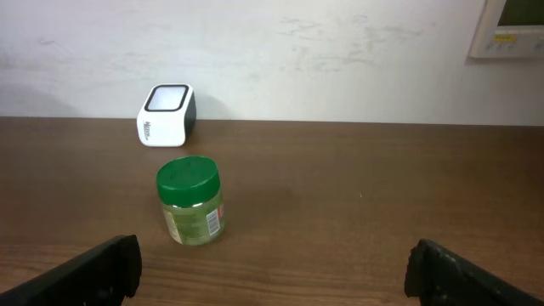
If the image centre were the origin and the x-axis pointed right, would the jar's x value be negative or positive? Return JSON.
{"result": "negative"}

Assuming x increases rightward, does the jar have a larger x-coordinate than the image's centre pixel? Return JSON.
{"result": "no"}

